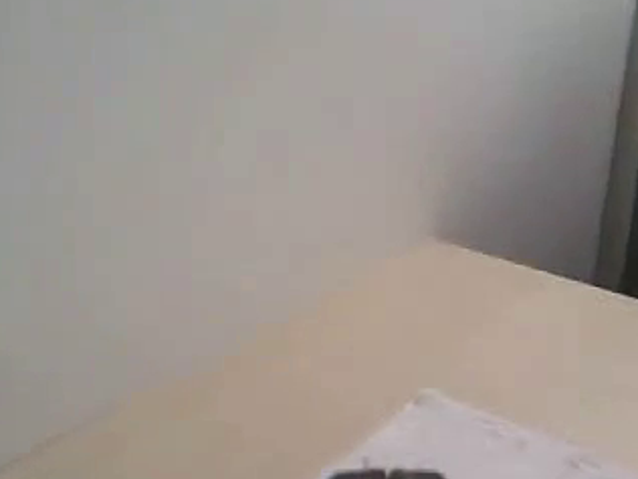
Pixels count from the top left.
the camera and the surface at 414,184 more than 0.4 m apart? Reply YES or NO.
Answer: YES.
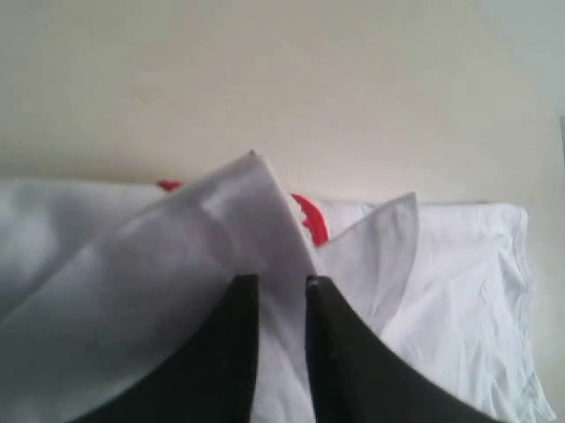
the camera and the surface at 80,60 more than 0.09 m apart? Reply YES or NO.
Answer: YES.
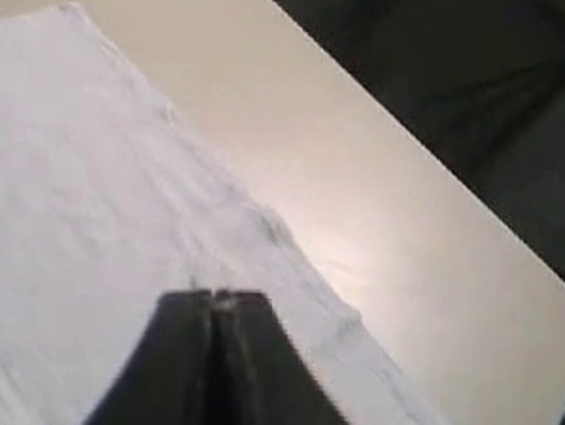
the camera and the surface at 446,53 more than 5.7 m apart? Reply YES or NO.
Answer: NO.
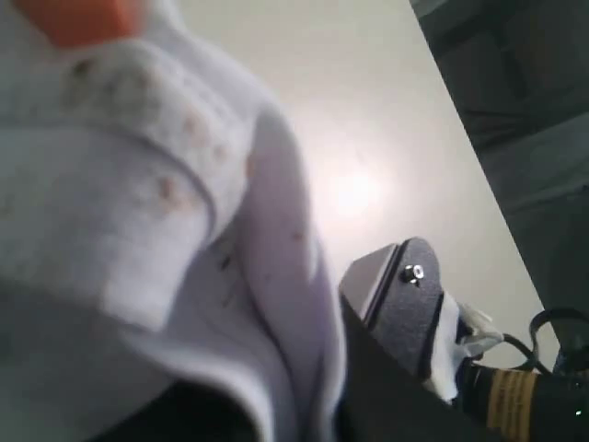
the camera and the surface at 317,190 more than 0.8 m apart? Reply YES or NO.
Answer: NO.
